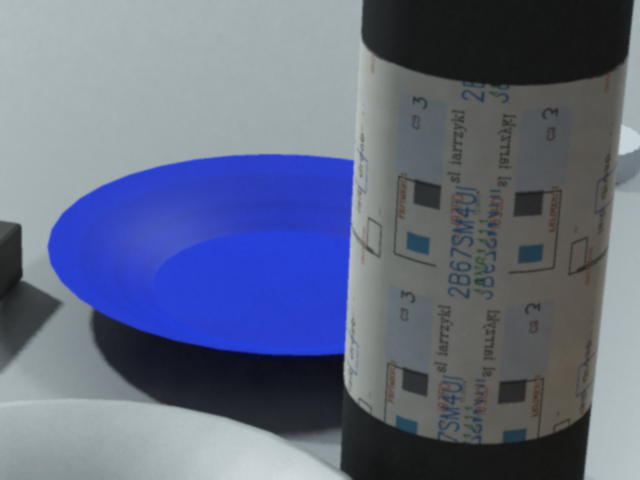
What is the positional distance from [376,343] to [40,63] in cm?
43.7

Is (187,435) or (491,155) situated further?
(187,435)

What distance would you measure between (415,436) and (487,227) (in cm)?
7.1

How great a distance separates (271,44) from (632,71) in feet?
0.587

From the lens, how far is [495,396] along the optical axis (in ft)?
1.946

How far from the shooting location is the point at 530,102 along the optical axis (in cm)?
55.7

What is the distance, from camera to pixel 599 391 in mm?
715

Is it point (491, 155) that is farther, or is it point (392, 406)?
point (392, 406)

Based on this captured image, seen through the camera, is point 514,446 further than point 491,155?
Yes

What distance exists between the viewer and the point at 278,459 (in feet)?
2.043

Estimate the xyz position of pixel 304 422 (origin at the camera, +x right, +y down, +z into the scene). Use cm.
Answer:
(-0.5, 6.1, 68.8)

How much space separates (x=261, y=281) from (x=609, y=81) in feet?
0.779

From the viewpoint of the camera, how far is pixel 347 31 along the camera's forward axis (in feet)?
3.467

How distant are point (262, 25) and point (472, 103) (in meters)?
0.513

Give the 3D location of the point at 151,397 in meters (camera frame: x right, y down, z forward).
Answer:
(-0.057, 0.053, 0.700)

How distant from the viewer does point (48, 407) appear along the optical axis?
64.2 centimetres

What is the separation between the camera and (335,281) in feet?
2.553

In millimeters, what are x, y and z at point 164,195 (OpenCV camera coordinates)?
(-61, -18, 817)

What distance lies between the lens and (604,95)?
0.569 m

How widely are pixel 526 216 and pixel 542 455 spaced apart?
0.079 metres

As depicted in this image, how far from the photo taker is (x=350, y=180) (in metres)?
0.834
